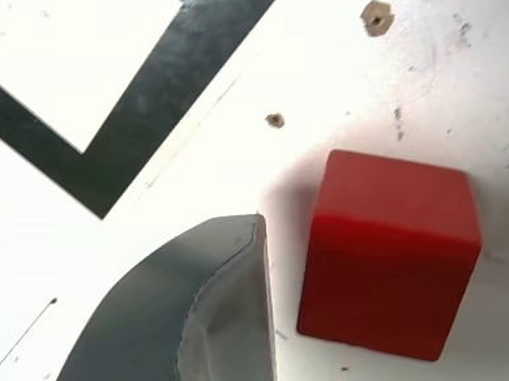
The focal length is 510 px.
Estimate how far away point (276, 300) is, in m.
0.19
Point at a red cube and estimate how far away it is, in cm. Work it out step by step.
Location: (389, 252)
Opposite edges: (309, 239), (473, 272)
Size in pixels = √((473 − 309)² + (272 − 239)²) = 167 px
Physical size ≈ 3.7 cm
Depth = focal length × physical size / size in pixels = 510 × 3.7 / 167 = 11.3 cm
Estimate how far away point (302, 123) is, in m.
0.15
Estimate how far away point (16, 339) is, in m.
0.24
